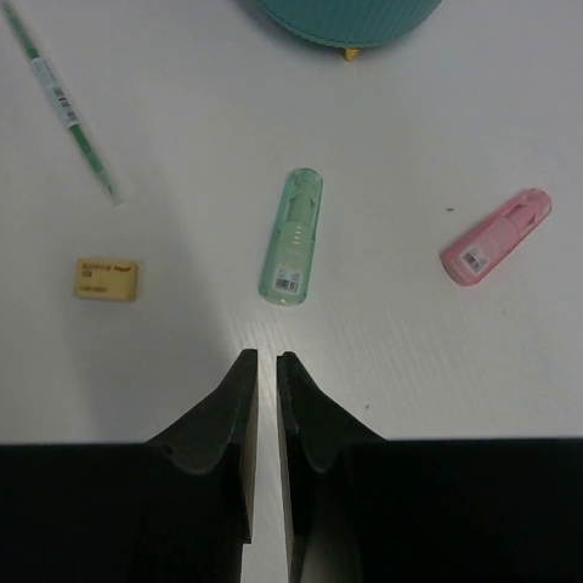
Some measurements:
how long is the thing, the tiny tan block at 102,278
Measure in cm. Digits only.
=> 3.3
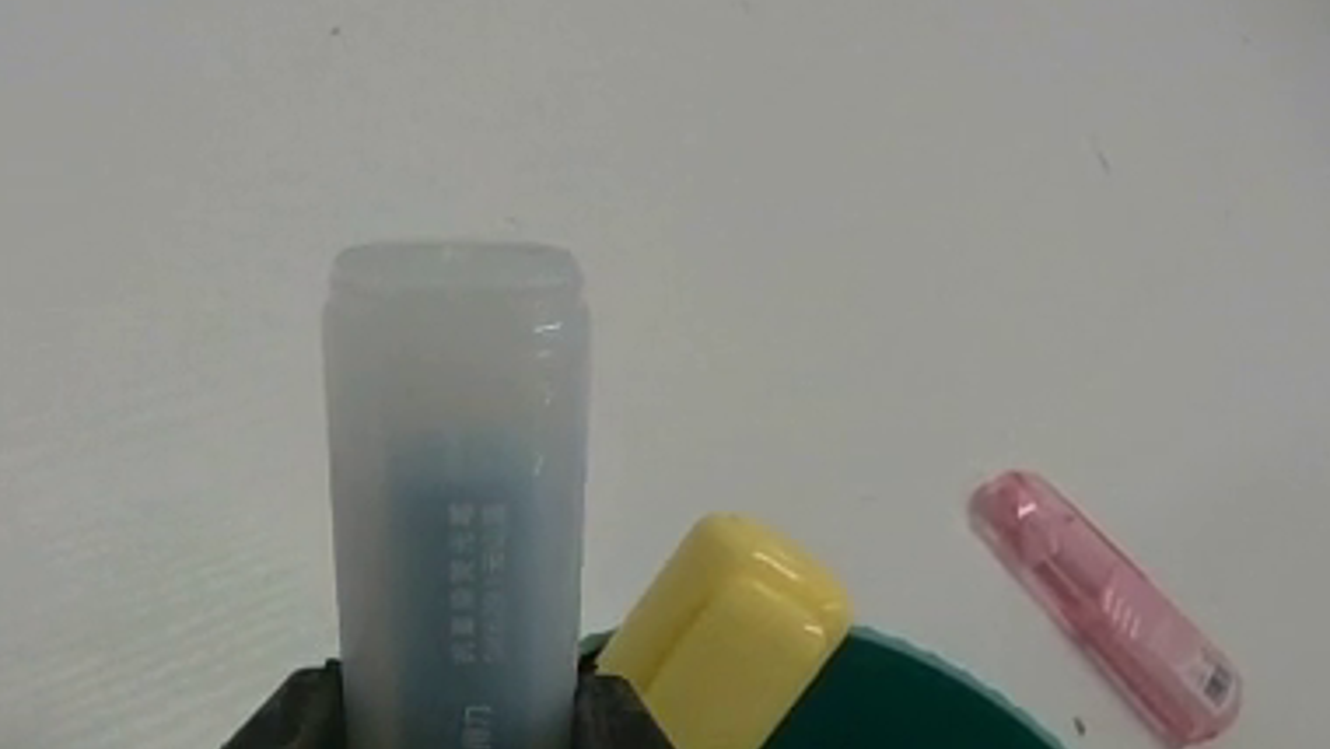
how long is the thing, the translucent pink stubby stick
Measure in cm. Digits only.
=> 8.6
